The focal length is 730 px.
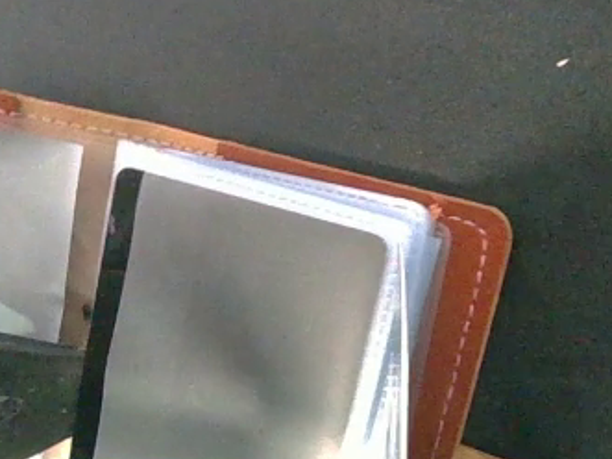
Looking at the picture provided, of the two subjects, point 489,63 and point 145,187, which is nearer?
point 489,63

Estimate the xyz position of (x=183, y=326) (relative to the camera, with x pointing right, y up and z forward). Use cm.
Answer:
(-2.2, -1.8, 13.6)

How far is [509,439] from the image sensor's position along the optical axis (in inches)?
4.69

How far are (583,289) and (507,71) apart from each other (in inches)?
1.49

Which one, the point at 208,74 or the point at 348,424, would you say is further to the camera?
the point at 208,74

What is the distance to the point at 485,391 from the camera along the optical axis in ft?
0.397

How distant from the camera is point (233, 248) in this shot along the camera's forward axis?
0.132 meters

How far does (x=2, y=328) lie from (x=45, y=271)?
0.017 metres

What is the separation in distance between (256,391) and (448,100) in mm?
61

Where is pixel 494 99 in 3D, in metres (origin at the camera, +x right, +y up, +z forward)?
(0.031, 0.022, 0.119)

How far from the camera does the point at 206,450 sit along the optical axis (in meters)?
0.135

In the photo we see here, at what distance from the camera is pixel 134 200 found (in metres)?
0.141

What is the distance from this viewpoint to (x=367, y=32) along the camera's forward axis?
129 mm

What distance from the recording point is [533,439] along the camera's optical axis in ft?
0.385

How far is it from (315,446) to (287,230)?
1.52 inches

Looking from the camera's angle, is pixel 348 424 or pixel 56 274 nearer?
pixel 348 424

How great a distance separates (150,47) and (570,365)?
10.2cm

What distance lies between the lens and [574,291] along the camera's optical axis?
11.4 centimetres

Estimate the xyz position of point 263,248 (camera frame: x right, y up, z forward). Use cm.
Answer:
(-0.7, -0.4, 13.0)

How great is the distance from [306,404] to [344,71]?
0.196 ft

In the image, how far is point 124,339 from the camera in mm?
142
